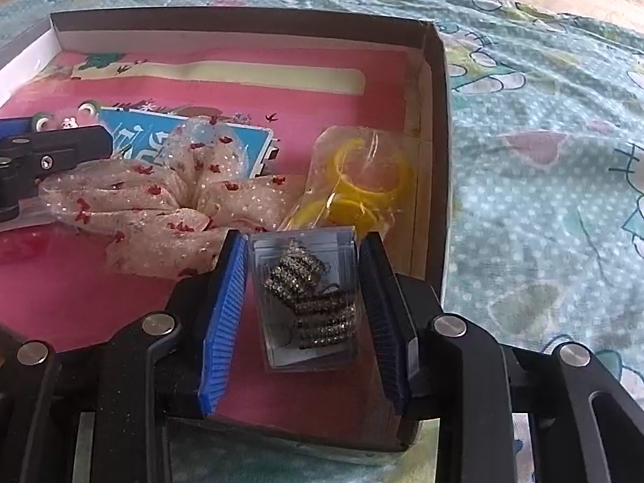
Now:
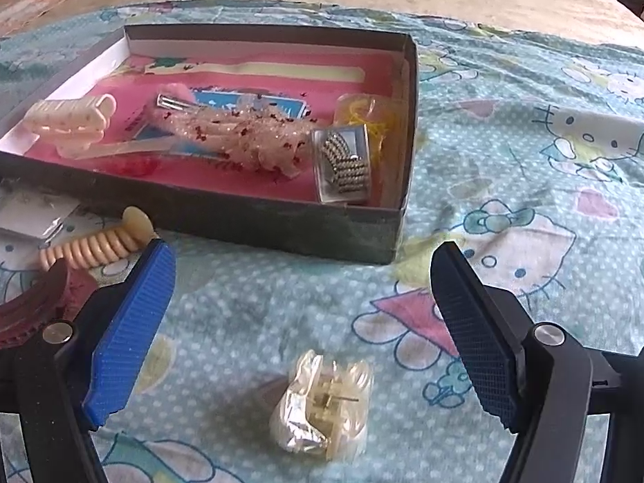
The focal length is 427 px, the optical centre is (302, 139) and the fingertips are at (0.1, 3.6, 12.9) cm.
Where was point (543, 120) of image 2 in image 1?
[623, 168]
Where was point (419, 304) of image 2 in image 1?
out of view
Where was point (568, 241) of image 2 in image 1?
out of view
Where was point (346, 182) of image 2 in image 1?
[315, 335]
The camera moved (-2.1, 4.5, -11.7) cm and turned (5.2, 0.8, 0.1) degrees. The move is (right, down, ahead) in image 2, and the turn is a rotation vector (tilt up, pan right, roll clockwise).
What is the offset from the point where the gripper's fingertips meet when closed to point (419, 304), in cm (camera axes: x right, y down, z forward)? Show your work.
In image 1: out of view, so can't triangulate
Depth ≈ 17.8 cm
Right of the camera ≈ 5.3 cm
Down from the camera ≈ 7.5 cm
From the fingertips = (right, down, depth) - fingertips = (5.3, 7.5, 17.8) - (0.1, 3.6, 12.9) = (5.2, 3.9, 4.9) cm
Would the fingertips close on that exact spot? no
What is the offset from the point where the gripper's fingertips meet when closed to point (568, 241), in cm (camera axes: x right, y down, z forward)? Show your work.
In image 1: out of view, so can't triangulate
Depth ≈ 19.8 cm
Right of the camera ≈ 14.8 cm
Down from the camera ≈ 5.7 cm
From the fingertips = (right, down, depth) - fingertips = (14.8, 5.7, 19.8) - (0.1, 3.6, 12.9) = (14.7, 2.1, 6.9) cm
Would the fingertips close on that exact spot? no
